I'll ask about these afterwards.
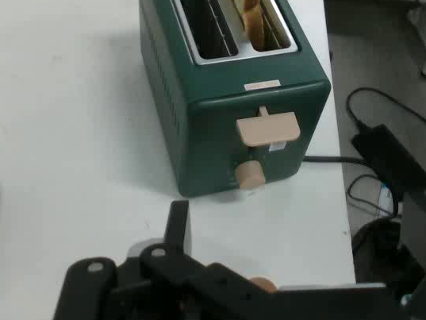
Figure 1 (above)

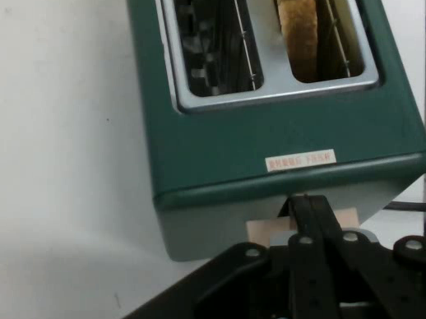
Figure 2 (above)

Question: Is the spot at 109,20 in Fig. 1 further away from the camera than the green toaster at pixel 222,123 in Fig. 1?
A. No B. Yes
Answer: B

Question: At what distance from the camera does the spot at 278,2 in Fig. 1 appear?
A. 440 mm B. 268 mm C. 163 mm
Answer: A

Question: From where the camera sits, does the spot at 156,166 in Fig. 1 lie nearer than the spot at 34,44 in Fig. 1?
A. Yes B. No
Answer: A

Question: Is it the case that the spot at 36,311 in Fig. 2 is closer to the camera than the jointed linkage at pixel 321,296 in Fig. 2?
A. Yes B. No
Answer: B

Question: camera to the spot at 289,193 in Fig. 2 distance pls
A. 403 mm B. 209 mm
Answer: B

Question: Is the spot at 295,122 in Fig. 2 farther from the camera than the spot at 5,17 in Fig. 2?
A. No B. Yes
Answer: A

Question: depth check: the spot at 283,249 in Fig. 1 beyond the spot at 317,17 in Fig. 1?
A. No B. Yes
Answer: A

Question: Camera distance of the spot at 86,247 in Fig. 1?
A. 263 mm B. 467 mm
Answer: B

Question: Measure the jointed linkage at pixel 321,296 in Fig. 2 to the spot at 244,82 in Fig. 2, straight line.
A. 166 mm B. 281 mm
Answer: A

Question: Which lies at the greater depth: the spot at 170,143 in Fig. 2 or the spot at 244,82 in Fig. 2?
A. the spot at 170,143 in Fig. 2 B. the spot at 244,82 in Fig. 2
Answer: B

